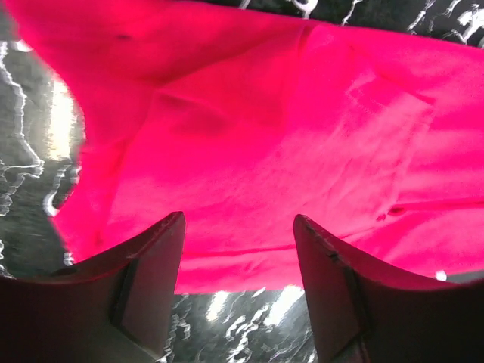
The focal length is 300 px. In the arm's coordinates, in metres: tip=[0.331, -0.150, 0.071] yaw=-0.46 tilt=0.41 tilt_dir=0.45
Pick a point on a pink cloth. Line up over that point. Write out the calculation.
Pink cloth: at (240, 120)
Where the gripper would land: (221, 177)
Error right in the image ≈ 0.011 m
Error up in the image ≈ 0.038 m
Image right, in the arm's axes = (cos(yaw), sin(yaw)) = (cos(-0.46), sin(-0.46)) = (0.896, -0.444)
Image up, in the arm's axes = (-sin(yaw), cos(yaw)) = (0.444, 0.896)
Move = error right × image right + error up × image up = 0.011 × (0.896, -0.444) + 0.038 × (0.444, 0.896) = (0.027, 0.029) m
Target = tip + move = (0.331, -0.150) + (0.027, 0.029) = (0.358, -0.121) m
Distance to move = √(0.027² + 0.029²) = 0.040 m
Lined up before moving (within 0.02 m)? 0.040 ≥ 0.02, so no
